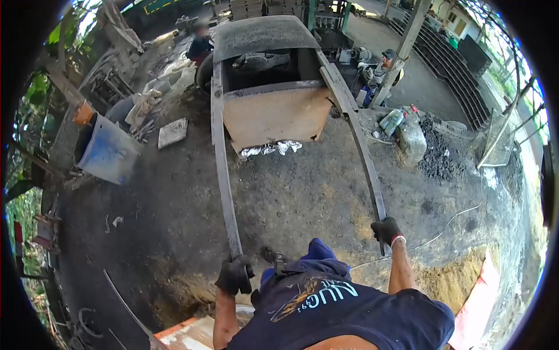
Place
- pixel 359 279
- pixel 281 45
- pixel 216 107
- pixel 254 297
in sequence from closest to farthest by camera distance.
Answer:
pixel 254 297
pixel 216 107
pixel 281 45
pixel 359 279

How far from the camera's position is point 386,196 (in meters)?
1.465

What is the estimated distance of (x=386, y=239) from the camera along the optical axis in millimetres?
537

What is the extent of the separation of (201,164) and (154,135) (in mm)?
873

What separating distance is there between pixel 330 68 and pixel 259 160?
0.978 meters

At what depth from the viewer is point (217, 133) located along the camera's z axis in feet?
2.061

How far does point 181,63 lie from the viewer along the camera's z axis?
302.9 cm

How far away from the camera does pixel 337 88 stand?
683mm

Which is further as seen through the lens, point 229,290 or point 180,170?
point 180,170

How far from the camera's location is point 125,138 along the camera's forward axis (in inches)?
52.17

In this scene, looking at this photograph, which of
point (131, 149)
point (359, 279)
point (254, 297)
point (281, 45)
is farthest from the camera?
point (131, 149)

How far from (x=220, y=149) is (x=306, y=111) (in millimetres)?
555

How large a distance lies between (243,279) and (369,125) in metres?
1.705

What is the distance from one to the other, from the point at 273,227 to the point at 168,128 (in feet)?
5.125

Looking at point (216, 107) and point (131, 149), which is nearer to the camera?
point (216, 107)

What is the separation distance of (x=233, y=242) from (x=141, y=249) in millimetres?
1594

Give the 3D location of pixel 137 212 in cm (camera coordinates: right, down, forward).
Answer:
(-148.1, 27.9, 140.6)

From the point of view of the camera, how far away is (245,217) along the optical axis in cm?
140.8

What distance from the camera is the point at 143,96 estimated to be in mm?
1803

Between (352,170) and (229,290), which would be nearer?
(229,290)

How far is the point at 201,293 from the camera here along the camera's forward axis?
1.254 meters

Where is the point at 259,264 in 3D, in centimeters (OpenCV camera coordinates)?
(-16.5, 62.0, 131.9)

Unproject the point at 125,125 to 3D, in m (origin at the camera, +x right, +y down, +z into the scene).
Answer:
(-2.699, -1.046, 2.120)
